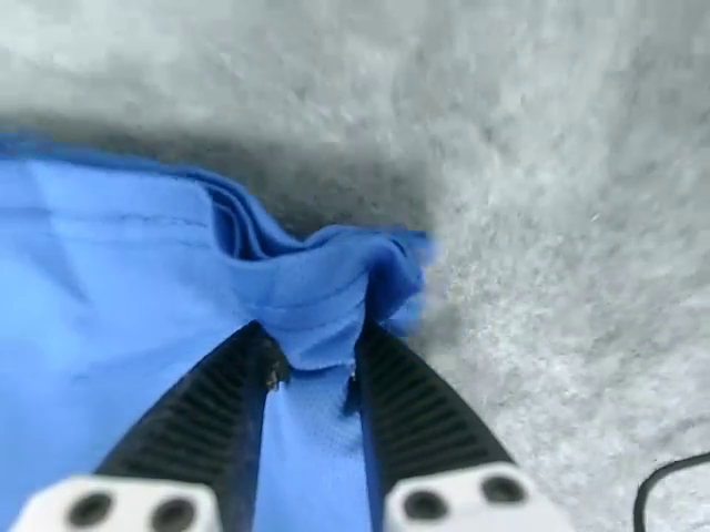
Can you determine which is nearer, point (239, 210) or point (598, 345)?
point (239, 210)

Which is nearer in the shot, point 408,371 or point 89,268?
point 408,371

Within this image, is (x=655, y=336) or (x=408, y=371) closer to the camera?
(x=408, y=371)

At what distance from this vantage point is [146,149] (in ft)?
0.41

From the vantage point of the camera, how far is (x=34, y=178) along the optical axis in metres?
0.13

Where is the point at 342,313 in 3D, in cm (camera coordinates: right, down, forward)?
(-0.2, 1.4, 12.6)

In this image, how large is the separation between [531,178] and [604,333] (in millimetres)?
57

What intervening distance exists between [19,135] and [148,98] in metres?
0.04

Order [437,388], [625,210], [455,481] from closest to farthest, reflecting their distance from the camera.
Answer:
[455,481]
[437,388]
[625,210]

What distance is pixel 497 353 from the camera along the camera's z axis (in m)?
0.16

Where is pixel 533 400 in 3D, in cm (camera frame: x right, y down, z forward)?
(6.1, 4.7, 16.7)

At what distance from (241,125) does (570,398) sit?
133 millimetres

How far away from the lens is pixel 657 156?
4.93 inches

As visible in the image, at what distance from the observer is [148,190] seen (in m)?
0.12

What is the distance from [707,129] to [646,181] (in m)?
0.02

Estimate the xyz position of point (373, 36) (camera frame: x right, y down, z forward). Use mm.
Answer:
(6, -50, 112)

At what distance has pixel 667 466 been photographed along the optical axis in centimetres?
18.1

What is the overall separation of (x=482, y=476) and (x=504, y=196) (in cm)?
7.5

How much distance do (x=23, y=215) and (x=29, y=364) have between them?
0.159 ft

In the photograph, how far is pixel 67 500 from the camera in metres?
0.07

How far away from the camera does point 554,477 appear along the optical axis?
0.604 ft

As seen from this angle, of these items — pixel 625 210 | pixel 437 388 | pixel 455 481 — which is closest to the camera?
pixel 455 481

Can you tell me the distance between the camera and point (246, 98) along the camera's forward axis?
119 mm
